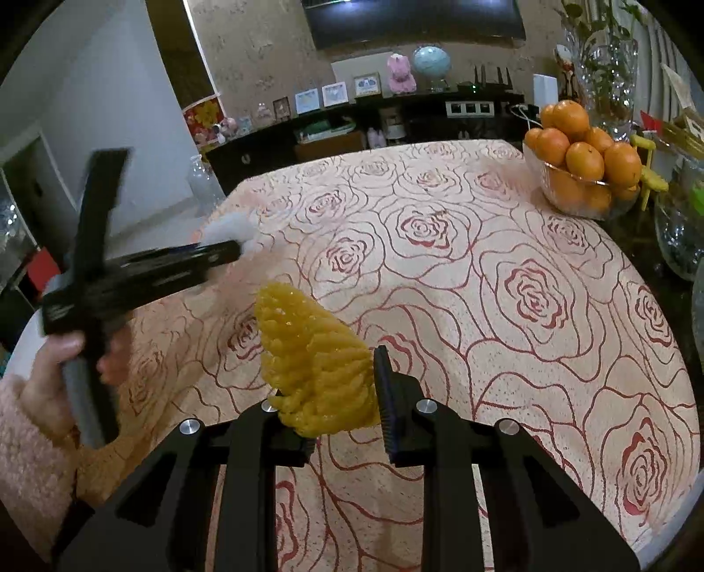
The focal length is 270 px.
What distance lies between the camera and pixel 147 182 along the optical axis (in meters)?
1.857

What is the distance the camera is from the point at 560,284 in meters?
0.191

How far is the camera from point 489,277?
0.220m

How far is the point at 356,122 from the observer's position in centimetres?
120.5

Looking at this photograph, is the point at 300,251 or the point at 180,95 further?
the point at 180,95

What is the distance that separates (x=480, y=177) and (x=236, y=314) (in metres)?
0.387

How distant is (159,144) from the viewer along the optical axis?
1596mm

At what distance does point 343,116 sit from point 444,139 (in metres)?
0.523

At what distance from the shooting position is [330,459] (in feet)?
0.482

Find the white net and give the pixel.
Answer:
[229, 229]

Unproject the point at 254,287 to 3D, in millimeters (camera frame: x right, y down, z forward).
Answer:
(-106, -4, 288)

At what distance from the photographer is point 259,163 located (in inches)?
51.12

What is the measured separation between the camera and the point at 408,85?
0.979 meters

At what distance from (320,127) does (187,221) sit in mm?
1262

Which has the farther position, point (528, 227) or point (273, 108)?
point (273, 108)

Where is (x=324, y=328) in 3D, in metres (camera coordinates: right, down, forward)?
(-0.009, 0.014, 0.100)

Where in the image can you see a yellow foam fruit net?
[308,352]

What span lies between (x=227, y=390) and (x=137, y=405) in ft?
0.414

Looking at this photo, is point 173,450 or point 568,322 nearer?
point 173,450
